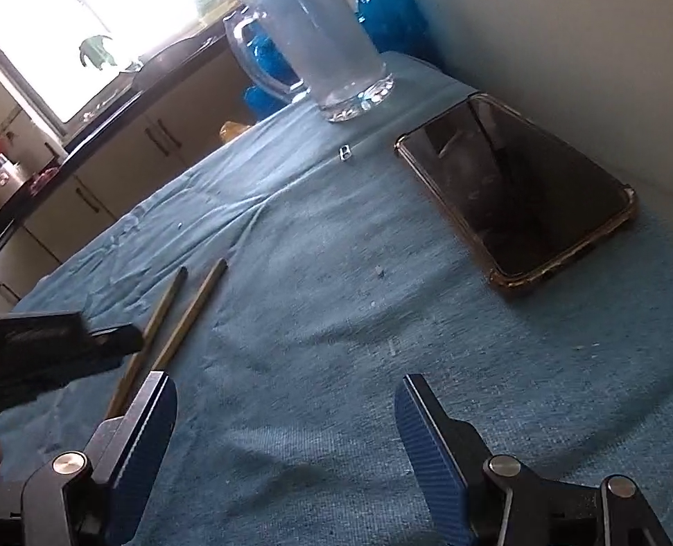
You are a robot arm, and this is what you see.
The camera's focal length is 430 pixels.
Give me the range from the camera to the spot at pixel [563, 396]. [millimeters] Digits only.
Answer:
128
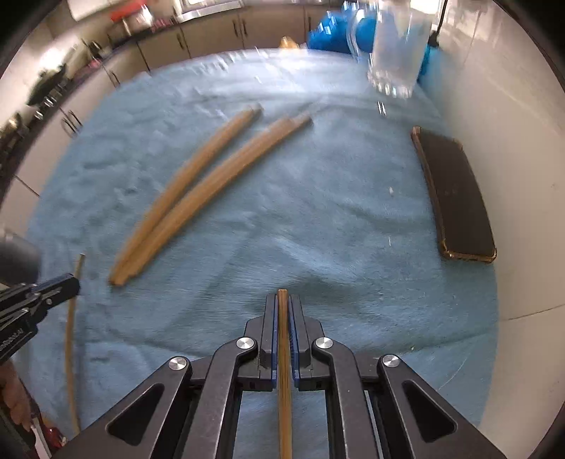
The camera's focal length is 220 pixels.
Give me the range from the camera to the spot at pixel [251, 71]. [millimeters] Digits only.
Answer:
274
